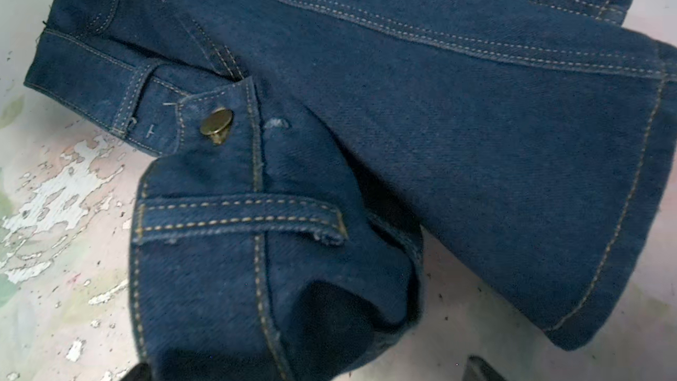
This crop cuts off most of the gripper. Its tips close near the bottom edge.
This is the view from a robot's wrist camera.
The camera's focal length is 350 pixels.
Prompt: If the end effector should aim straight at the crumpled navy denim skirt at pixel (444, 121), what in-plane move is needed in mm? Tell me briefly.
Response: The offset is 69 mm right and 32 mm up.

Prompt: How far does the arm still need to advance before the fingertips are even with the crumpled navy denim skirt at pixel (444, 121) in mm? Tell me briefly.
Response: 98 mm forward.

